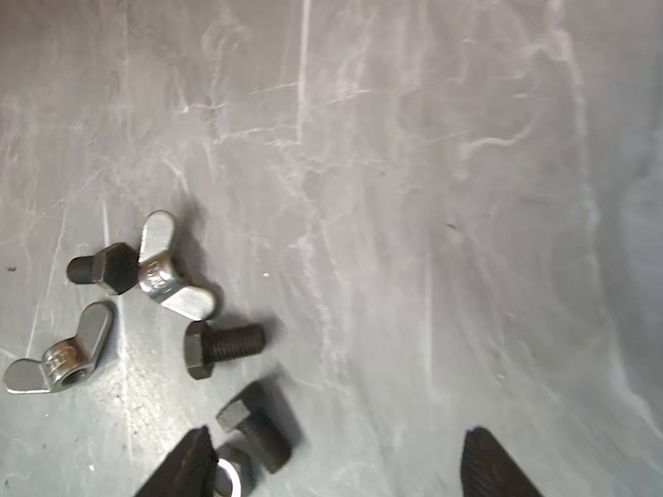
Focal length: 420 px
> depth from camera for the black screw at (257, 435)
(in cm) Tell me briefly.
Roughly 18.5 cm from the viewpoint.
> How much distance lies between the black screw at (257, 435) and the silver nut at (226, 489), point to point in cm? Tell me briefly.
That's roughly 2.8 cm.
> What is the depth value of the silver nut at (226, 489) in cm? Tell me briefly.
Maybe 19.1 cm.
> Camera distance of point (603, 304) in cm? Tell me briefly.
The camera is 17.9 cm from point (603, 304).
